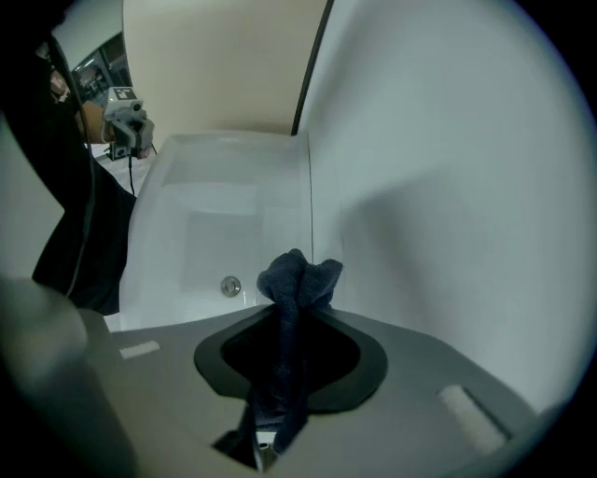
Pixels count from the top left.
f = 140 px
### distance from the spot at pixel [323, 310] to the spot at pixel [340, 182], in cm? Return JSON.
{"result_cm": 19.0}

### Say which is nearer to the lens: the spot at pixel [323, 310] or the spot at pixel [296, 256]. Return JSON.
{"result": "spot at pixel [323, 310]"}

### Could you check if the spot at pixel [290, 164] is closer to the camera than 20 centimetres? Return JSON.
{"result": false}

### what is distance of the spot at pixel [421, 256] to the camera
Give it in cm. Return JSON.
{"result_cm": 8.4}

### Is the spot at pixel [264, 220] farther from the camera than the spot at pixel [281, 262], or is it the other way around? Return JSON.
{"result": "spot at pixel [264, 220]"}

